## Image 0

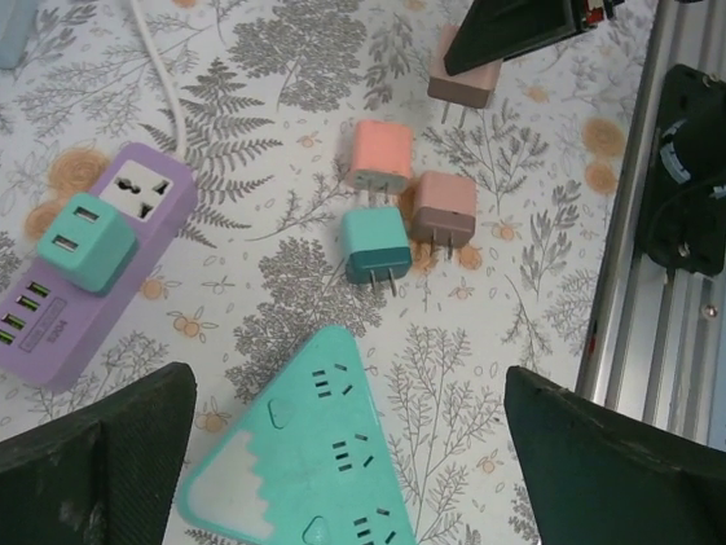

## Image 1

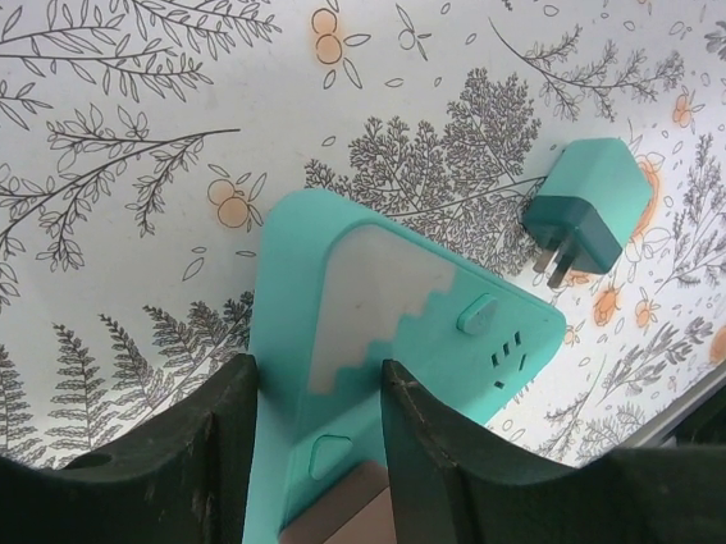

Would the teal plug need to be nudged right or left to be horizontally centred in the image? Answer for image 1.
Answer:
Left.
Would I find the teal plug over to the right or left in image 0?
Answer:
Left.
